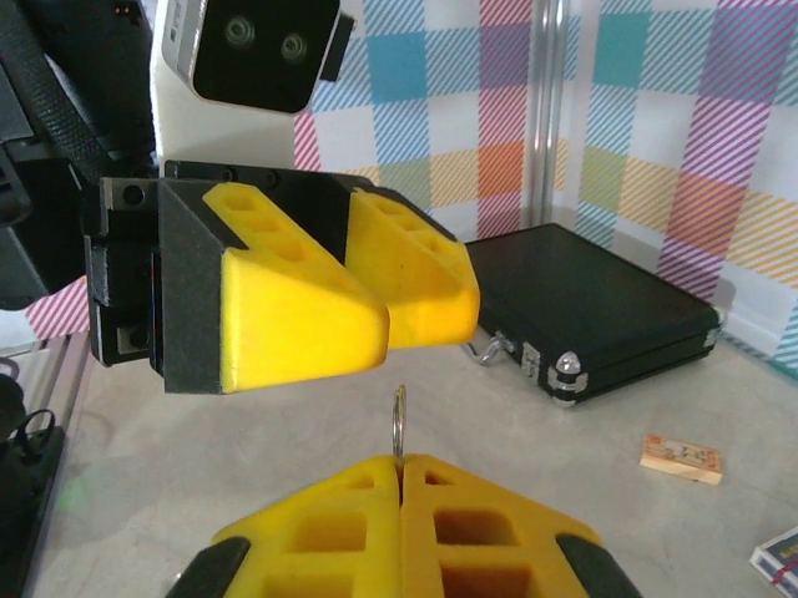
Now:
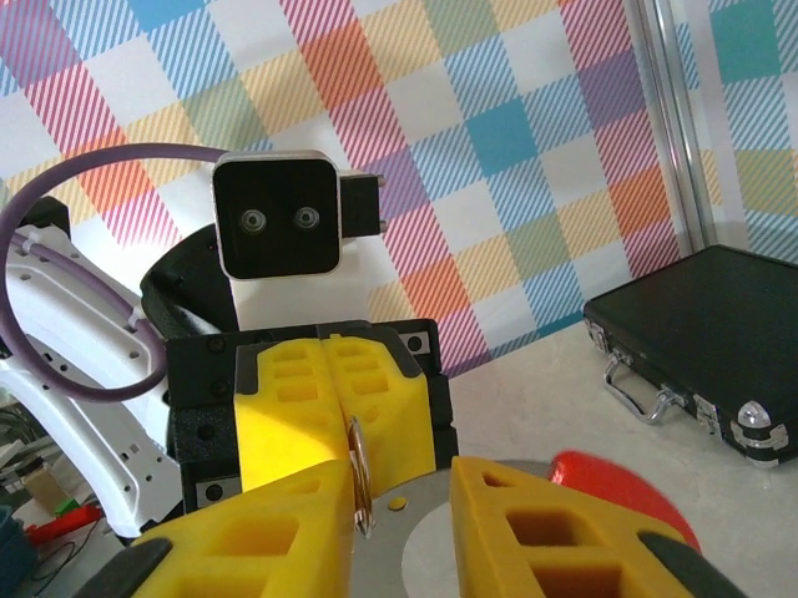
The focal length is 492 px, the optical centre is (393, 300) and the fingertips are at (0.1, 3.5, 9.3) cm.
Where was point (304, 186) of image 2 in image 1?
[307, 7]
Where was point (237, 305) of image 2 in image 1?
[157, 117]
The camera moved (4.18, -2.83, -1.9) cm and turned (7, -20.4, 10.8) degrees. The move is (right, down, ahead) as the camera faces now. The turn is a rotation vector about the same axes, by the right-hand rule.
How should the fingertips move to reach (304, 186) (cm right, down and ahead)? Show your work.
In image 1: (307, 7)
Lens distortion: small
Without the rotation = (307, 7) rotated by (-7, 20.4, -10.8) degrees = (439, 90)
Disparity in x = 439 - 304 = 135 px
Pixels from centre = 439 - 393 = 46 px
Depth = (focal length * move right - pixels from centre * move ahead) / disparity = (492 * 4.18 - 46 * (-1.9)) / 135 = (2056.56 - (-87.4)) / 135 = 2143.96 / 135 = 15.9 cm
Right of the camera = (x - centre x) * depth / focal length = (304 - 393) * 15.9 / 492 = -2.9 cm
Down from the camera = (y - centre y) * depth / focal length = (186 - 300) * 15.9 / 492 = -3.7 cm
From the fingertips = (right, down, depth) - fingertips = (-2.9, -3.7, 15.9) - (0.1, 3.5, 9.3) = (-3.0, -7.2, 6.6) cm
Between the fingers? no
